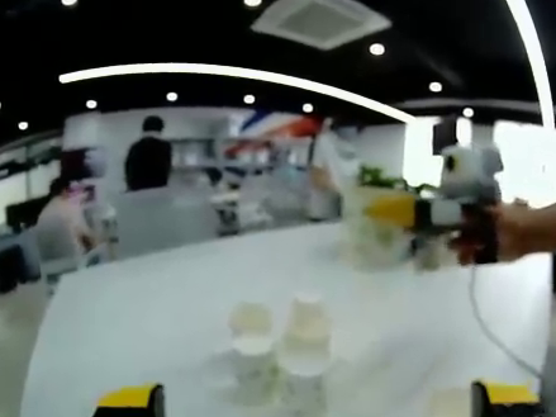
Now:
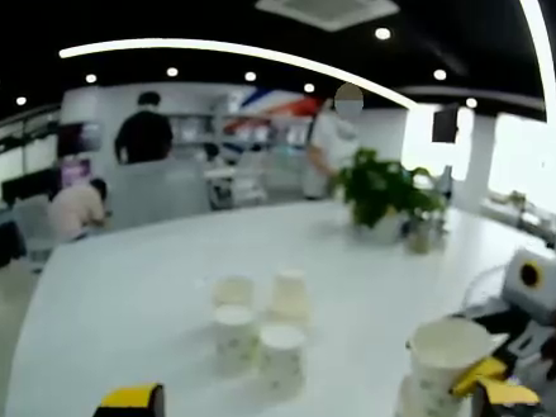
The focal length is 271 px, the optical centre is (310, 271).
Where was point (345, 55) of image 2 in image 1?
[341, 73]
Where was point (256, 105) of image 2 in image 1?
[256, 128]
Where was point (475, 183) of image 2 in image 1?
hidden
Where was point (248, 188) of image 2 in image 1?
[252, 211]
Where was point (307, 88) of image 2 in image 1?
[305, 108]
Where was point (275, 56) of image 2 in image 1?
[272, 77]
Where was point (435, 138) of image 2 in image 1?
[435, 151]
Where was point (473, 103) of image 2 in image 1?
[470, 112]
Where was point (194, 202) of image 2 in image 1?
[200, 227]
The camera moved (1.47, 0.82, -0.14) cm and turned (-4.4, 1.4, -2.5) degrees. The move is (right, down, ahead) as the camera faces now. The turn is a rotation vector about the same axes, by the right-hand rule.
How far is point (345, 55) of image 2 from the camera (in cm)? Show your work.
Same point in image 1: (341, 73)
Lens distortion: too large to triangulate
Estimated depth ≈ 346.9 cm
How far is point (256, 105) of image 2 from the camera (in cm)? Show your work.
Same point in image 1: (256, 128)
Lens distortion: too large to triangulate
Estimated depth ≈ 470.7 cm
